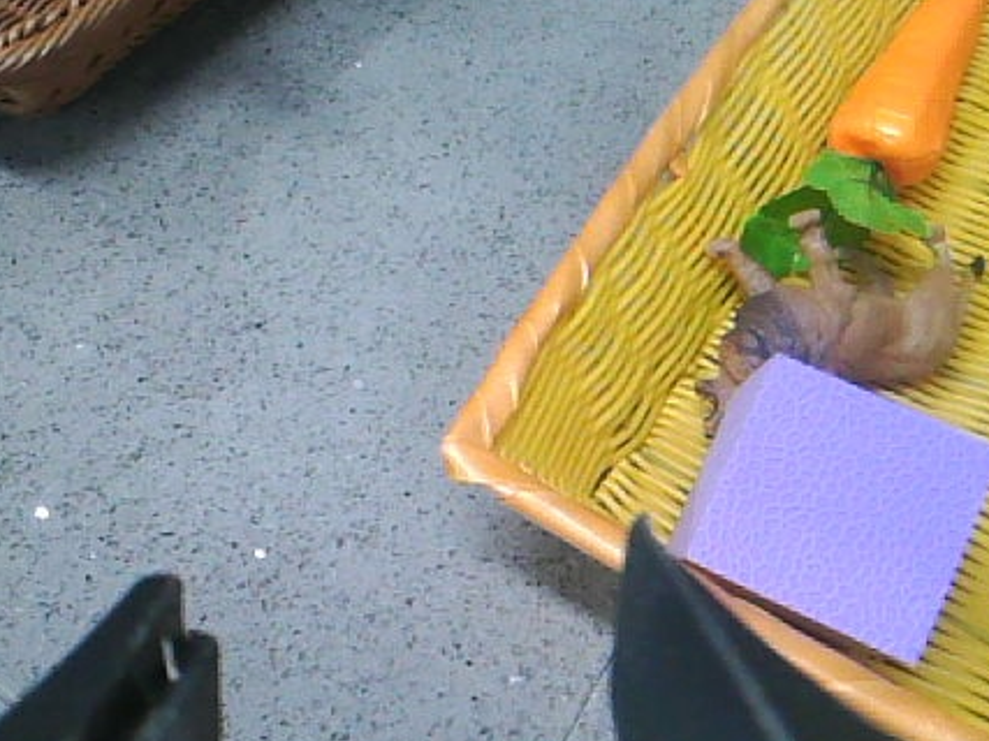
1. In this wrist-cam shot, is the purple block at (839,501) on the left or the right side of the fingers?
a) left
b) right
b
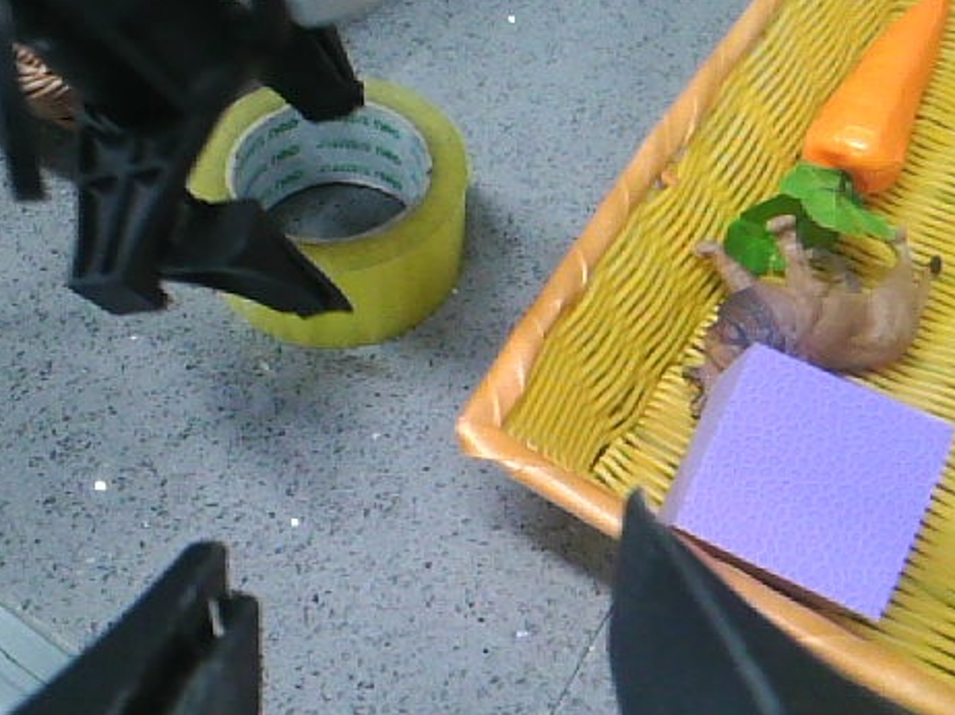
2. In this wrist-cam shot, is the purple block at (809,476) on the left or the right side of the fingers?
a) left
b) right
b
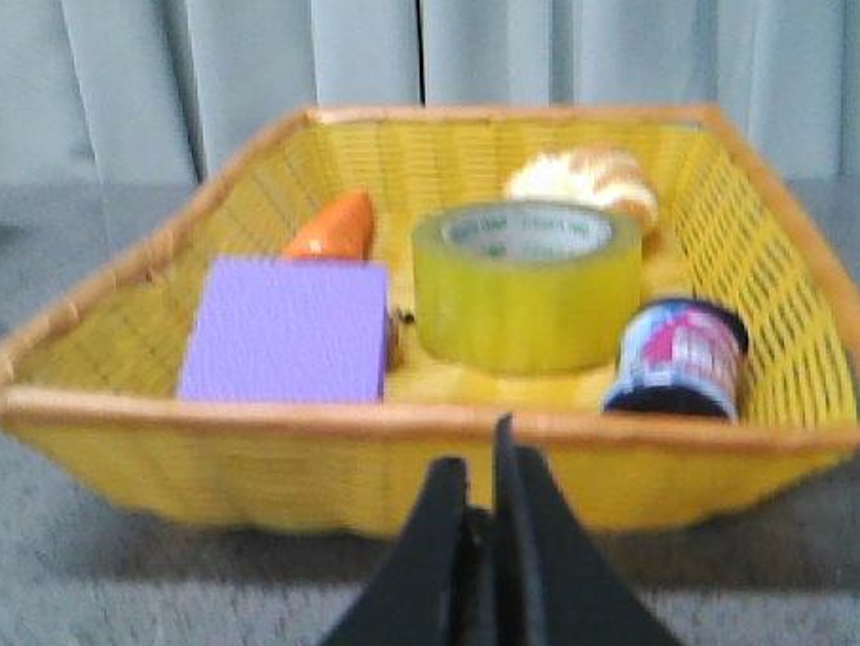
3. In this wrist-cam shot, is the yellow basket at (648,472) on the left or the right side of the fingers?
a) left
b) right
b
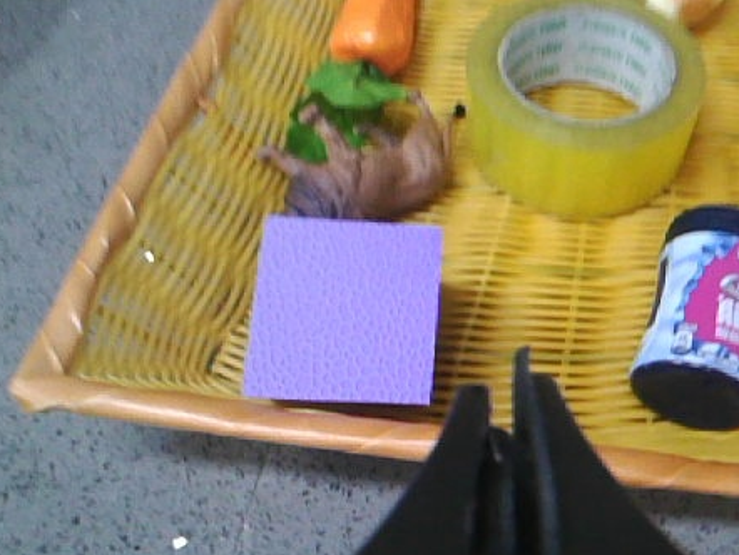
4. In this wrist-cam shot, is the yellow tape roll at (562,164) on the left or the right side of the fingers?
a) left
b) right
b
